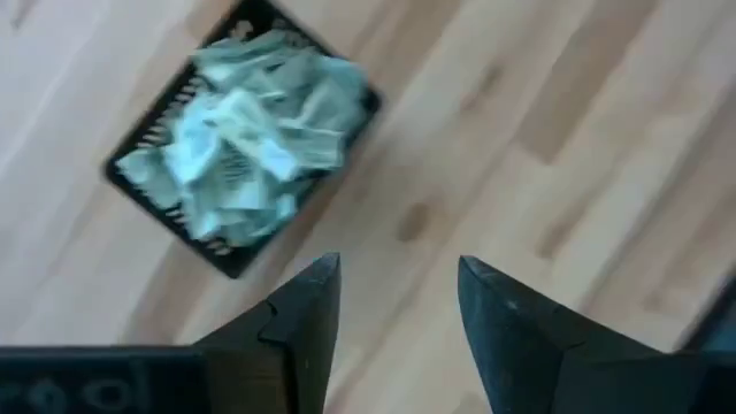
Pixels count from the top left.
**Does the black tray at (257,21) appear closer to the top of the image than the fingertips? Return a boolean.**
True.

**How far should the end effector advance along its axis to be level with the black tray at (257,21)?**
About 163 millimeters.

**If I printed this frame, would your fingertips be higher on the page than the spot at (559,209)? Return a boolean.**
False.

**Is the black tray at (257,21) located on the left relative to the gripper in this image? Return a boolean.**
True

